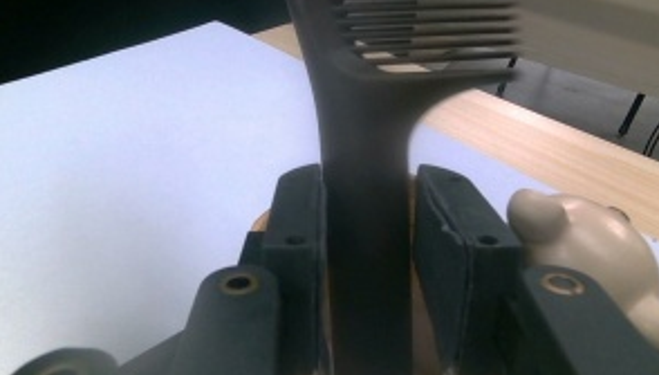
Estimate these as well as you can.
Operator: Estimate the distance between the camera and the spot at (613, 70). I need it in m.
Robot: ~1.236 m
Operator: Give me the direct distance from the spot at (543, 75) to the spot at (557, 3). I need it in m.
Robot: ~0.690 m
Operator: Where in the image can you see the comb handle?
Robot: (368, 245)
